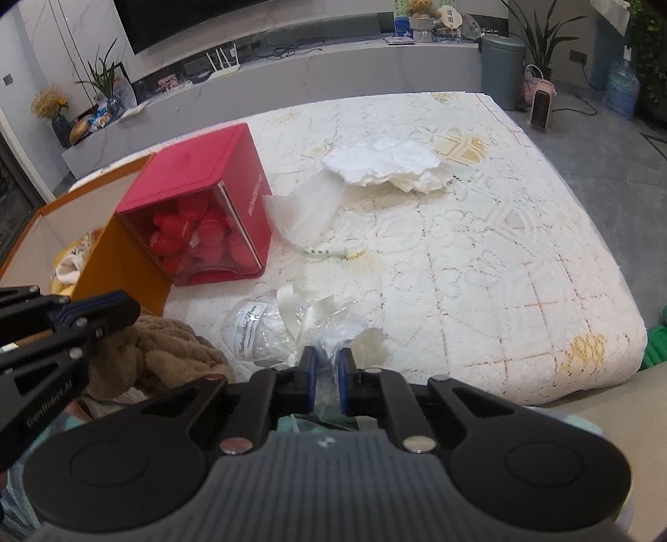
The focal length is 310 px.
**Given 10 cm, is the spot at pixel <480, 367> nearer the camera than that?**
no

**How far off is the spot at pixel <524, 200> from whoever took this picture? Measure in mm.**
Roughly 306 mm.

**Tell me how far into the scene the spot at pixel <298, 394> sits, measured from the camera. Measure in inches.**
Estimated at 3 in.

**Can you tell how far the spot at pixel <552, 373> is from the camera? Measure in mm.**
Around 195 mm.

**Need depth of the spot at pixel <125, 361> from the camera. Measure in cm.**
Close to 16 cm.

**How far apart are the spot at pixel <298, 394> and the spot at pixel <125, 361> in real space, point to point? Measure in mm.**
Best guess: 142 mm.

